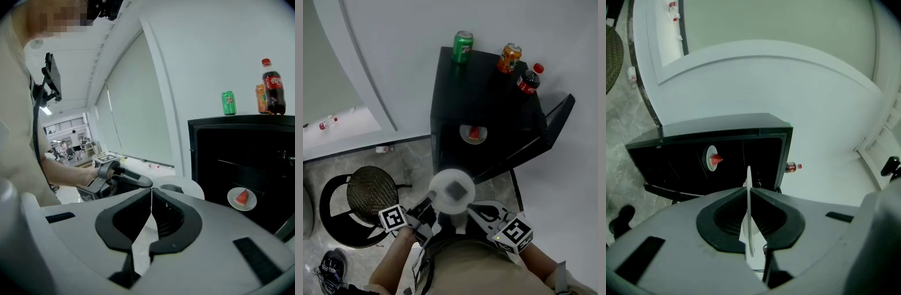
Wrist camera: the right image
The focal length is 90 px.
> Give me the depth of pixel (738, 72). Use centimetres.
It's roughly 40.1 centimetres from the lens.
> How far does pixel (753, 118) sit from pixel (771, 96) in centimetres?
Just about 26.1 centimetres.
> how far is it pixel (807, 87) to pixel (776, 74)
Use centimetres.
My estimate is 23.9 centimetres.
> How far away does pixel (770, 98) sit from the point where this was shot in centimetres?
Roughly 51.8 centimetres from the viewpoint.
> What's the depth to pixel (753, 118) in centimetres?
38.7 centimetres from the camera.
> What's the camera's distance to pixel (776, 74) in centimetres?
Approximately 42.3 centimetres.
> Range to pixel (807, 87) in centimetres?
Close to 47.3 centimetres.
